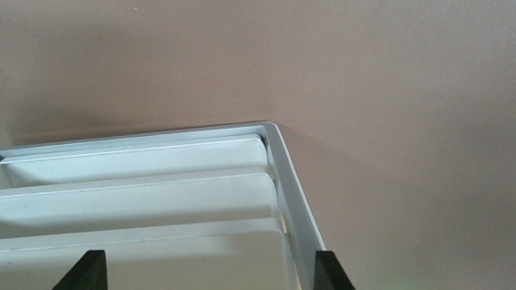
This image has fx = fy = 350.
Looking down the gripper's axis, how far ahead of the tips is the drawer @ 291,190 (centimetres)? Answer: That'd be 5.5 centimetres.
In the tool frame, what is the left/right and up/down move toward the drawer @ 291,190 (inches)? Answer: Shift 1.8 inches to the right and 1.0 inches up.
